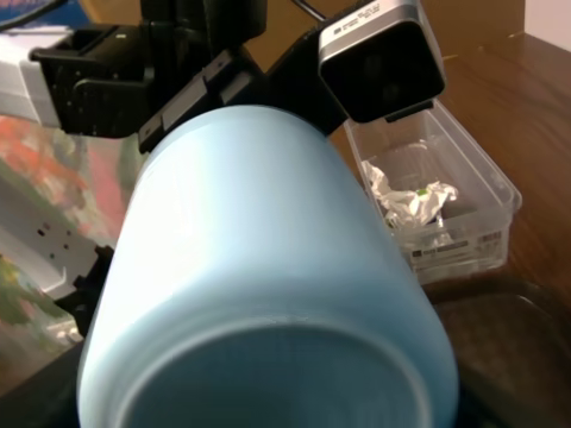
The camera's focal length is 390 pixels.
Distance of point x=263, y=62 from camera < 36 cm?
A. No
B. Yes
A
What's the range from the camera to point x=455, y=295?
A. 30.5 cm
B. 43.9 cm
B
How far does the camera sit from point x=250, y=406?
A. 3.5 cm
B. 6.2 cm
B
